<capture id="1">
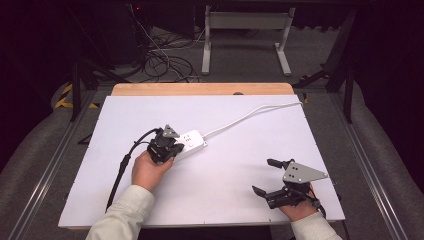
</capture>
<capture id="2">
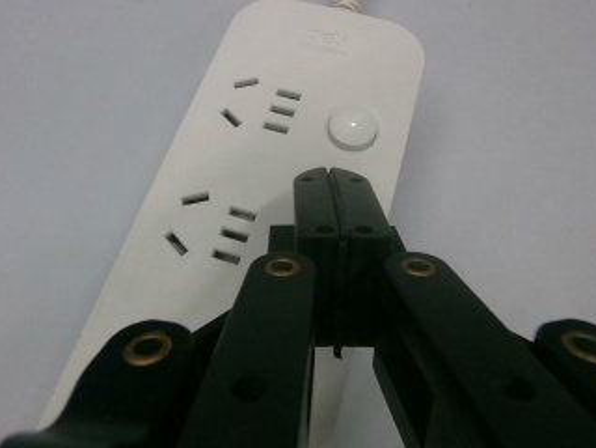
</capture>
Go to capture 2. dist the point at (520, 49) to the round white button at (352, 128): 107 mm.
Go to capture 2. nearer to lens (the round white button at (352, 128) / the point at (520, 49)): The round white button at (352, 128).
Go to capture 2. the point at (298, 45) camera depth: 139 mm.
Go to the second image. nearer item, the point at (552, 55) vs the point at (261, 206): The point at (261, 206).
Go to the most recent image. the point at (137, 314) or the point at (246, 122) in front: The point at (137, 314).
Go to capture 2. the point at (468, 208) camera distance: 148 mm.
